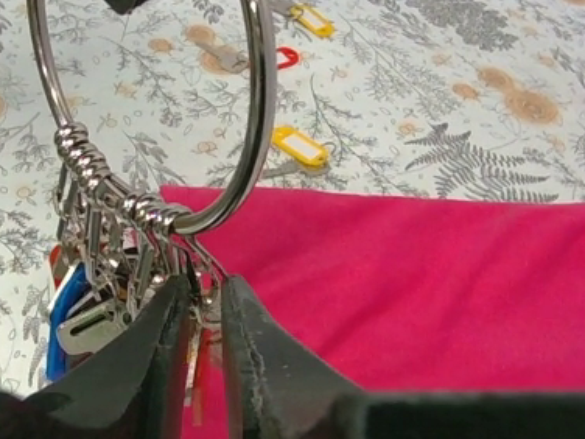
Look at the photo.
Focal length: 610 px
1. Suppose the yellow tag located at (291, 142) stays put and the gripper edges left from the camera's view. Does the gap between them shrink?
no
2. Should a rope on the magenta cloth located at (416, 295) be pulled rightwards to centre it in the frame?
no
